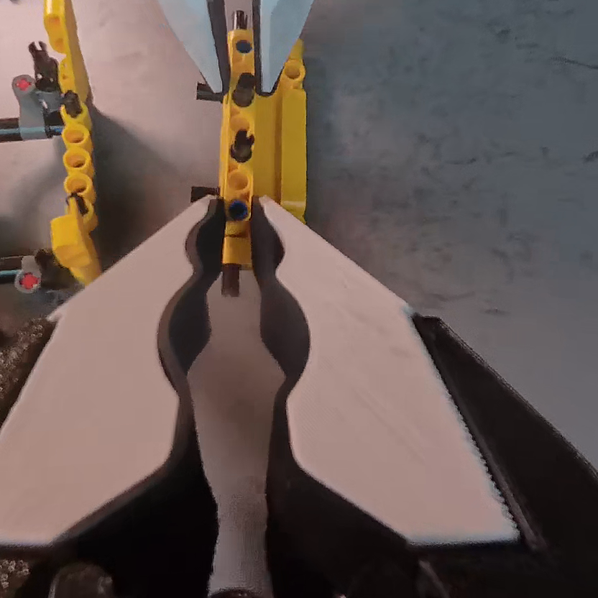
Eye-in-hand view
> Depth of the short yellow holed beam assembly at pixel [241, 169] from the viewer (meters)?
Estimated at 0.148 meters.
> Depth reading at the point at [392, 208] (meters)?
Looks like 0.164 meters.
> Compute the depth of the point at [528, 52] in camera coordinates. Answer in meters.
That's 0.167 meters.
